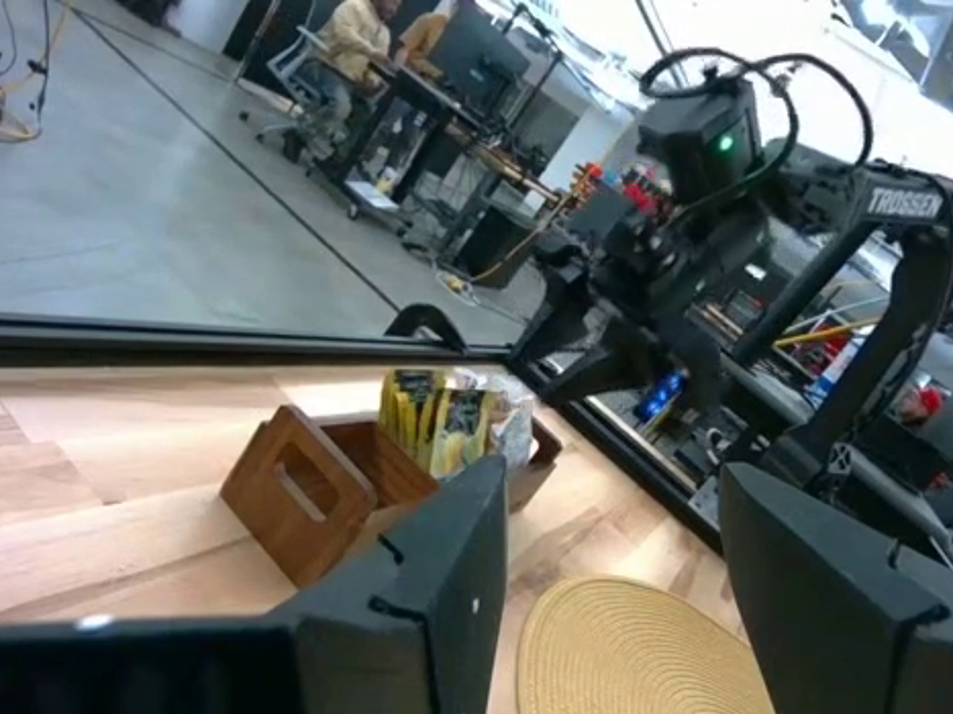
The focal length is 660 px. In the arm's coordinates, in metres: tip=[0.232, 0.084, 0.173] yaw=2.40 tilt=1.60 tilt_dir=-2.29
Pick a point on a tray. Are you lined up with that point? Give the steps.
Tray: pixel (345, 480)
Where the gripper would land if it went straight down: below the picture
Error right in the picture ≈ -0.041 m
Error up in the picture ≈ 0.197 m
Picture right, in the arm's axes = (cos(yaw), sin(yaw)) = (cos(2.40), sin(2.40)) = (-0.737, 0.675)
Picture up, in the arm's axes = (-sin(yaw), cos(yaw)) = (-0.675, -0.737)
Move = error right · picture right + error up · picture up = -0.041 · (-0.737, 0.675) + 0.197 · (-0.675, -0.737) = (-0.103, -0.173) m
Target = tip + move = (0.232, 0.084) + (-0.103, -0.173) = (0.129, -0.089) m
Distance to move = √((-0.103)² + (-0.173)²) = 0.201 m
Lined up (within 0.02 m)? 0.201 ≥ 0.02, so no
